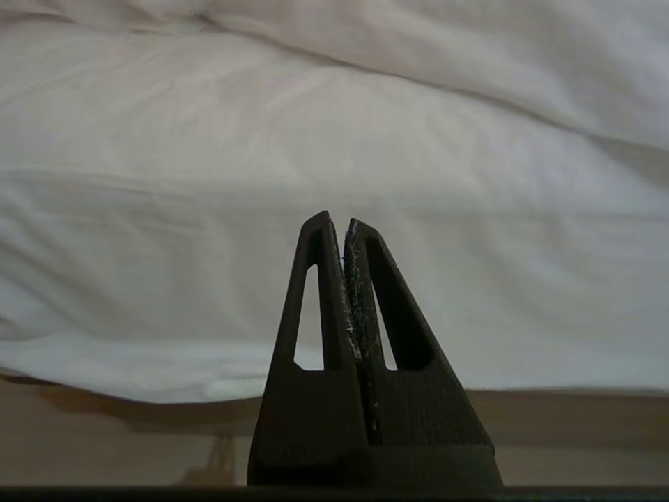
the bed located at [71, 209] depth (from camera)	39 centimetres
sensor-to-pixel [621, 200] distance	38 centimetres
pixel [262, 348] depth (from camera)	49 centimetres
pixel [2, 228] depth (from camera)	40 centimetres
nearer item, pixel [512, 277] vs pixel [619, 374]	pixel [512, 277]
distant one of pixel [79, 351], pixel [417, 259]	pixel [79, 351]
